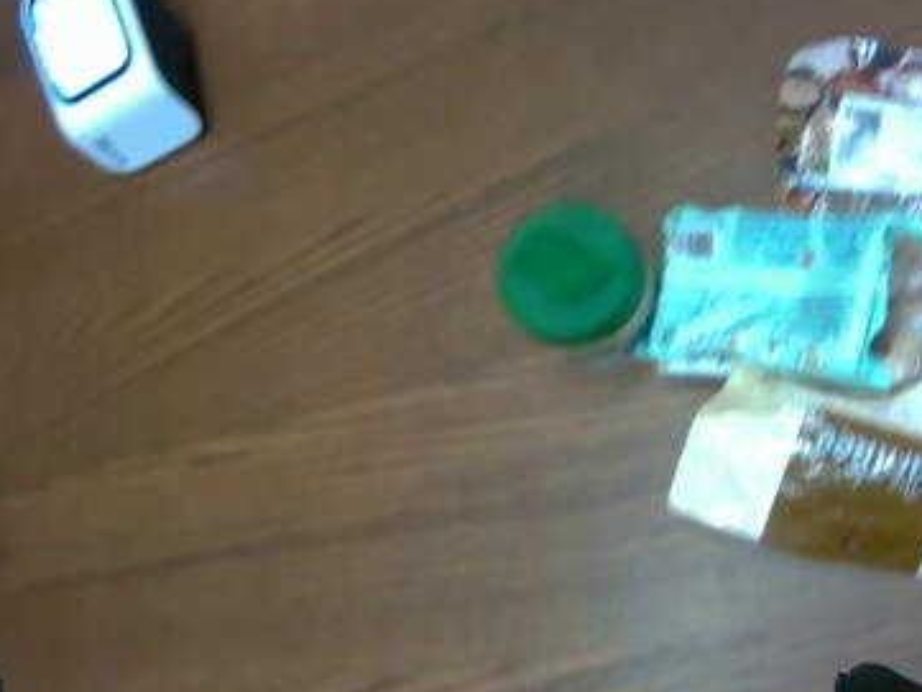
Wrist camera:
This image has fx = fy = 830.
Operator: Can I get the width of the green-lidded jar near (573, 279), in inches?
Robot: Roughly 2.7 in.
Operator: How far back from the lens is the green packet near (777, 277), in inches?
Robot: I'd say 14.2 in.
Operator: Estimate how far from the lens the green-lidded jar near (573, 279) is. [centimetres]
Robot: Depth: 37.6 cm.
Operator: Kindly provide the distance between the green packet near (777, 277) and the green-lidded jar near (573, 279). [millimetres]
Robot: Roughly 88 mm.
